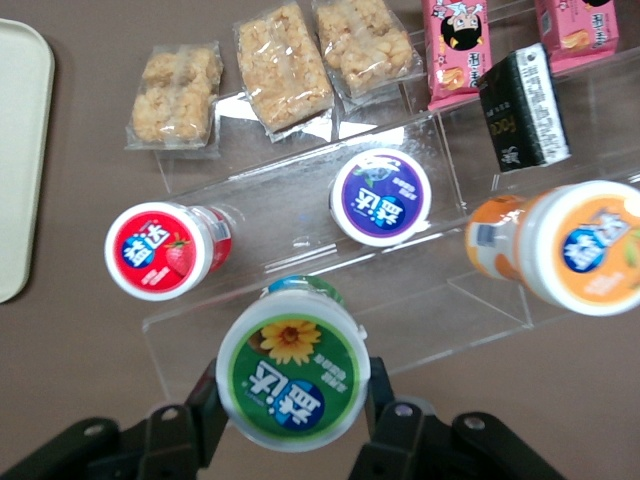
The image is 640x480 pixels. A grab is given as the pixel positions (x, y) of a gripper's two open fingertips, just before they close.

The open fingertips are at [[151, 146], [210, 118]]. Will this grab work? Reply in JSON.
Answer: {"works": false, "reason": "too_narrow"}

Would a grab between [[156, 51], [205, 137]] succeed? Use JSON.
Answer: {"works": false, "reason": "finger_hits_object"}

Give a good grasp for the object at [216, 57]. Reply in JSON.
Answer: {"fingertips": [[132, 89], [229, 100]]}

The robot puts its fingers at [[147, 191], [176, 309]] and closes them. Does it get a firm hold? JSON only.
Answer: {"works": true}

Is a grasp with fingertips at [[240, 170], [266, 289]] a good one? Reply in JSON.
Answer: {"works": false, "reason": "misses"}

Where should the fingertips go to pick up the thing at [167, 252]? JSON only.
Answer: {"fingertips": [[160, 186], [190, 307]]}

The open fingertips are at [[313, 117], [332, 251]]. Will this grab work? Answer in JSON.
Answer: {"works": false, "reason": "slips"}

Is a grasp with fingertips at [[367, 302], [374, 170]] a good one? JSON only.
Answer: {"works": false, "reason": "finger_hits_object"}

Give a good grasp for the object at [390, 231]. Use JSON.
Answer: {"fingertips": [[357, 141], [389, 258]]}

